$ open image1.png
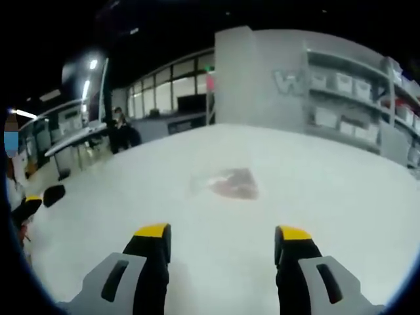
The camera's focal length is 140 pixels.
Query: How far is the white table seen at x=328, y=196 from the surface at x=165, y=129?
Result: 7.0 ft.
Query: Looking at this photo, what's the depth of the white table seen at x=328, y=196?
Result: 0.7 ft.
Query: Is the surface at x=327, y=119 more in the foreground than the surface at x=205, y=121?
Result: Yes.
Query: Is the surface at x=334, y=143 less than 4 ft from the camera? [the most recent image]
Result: Yes.
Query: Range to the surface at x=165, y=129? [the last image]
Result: 6.4 ft.
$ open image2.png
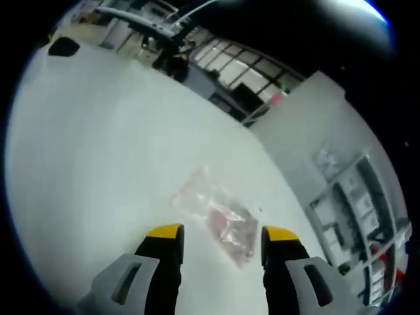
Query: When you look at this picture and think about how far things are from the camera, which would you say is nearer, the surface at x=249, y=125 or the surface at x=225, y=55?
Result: The surface at x=249, y=125.
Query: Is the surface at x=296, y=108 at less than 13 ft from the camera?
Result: Yes.
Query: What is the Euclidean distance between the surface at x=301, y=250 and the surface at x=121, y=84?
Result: 1.1 ft.
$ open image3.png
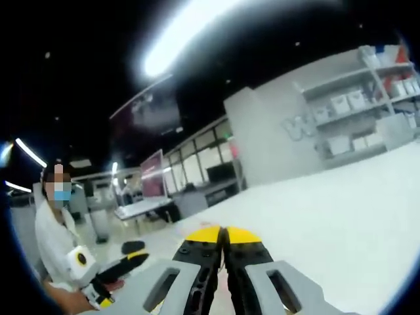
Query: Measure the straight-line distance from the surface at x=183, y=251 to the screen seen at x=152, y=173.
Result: 2.3 ft.
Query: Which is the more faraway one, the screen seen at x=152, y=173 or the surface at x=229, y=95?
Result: The surface at x=229, y=95.
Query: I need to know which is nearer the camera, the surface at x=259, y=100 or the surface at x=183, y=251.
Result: The surface at x=183, y=251.
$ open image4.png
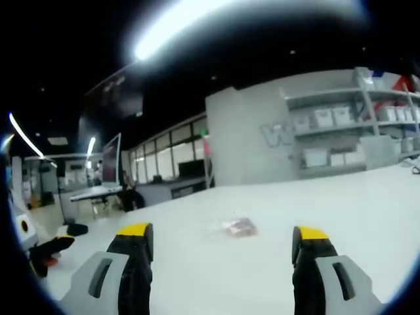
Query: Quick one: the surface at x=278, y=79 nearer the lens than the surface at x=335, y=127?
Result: No.
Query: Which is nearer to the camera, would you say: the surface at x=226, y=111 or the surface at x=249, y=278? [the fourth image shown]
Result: The surface at x=249, y=278.
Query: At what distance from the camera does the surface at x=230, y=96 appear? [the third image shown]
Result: 9.8 ft.
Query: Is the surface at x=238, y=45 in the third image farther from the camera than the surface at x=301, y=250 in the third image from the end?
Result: Yes.
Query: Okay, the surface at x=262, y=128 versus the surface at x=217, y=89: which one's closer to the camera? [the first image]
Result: The surface at x=262, y=128.
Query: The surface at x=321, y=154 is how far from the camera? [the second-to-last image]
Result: 6.7 ft.
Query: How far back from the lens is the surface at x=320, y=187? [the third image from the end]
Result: 3.3 ft.
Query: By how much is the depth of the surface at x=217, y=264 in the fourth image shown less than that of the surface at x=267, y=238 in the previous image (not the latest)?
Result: 0.4 ft.
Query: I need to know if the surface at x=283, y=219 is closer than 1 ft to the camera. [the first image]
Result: Yes.
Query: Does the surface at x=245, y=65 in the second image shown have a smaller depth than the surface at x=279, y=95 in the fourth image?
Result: No.
